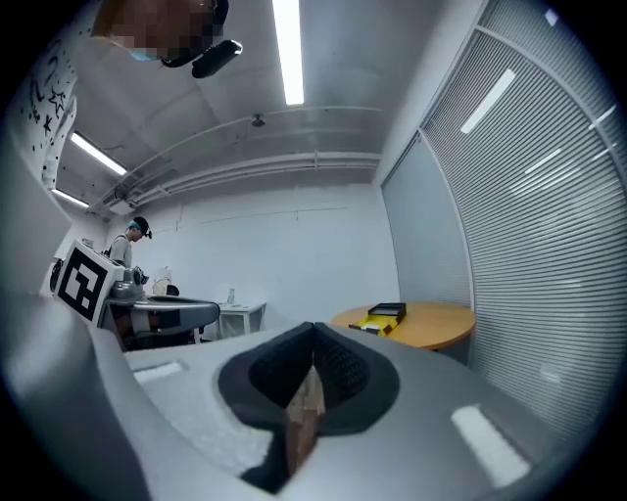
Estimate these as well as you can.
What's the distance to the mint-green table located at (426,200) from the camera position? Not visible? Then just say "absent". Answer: absent
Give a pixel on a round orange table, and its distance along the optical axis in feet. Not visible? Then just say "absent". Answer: (427,322), 2.3 ft
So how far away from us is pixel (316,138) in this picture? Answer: About 7.2 ft.
